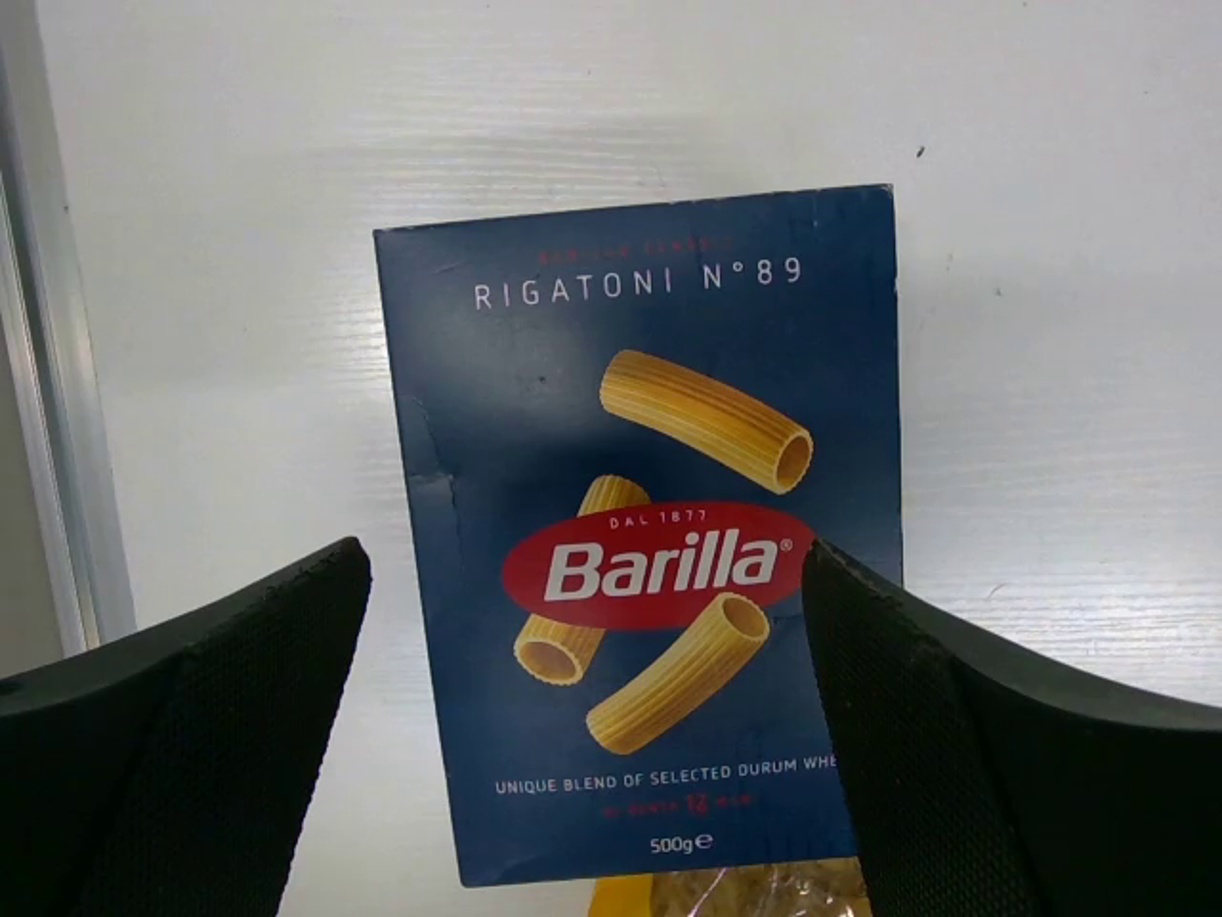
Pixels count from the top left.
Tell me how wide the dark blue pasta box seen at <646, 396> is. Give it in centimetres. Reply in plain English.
In reality, the dark blue pasta box seen at <646, 396> is 13.4 cm wide.
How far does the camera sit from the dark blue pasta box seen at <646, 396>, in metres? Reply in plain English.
In camera coordinates, the dark blue pasta box seen at <646, 396> has a depth of 0.201 m.
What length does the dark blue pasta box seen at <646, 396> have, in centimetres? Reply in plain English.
Physically, the dark blue pasta box seen at <646, 396> is about 19.1 cm in length.
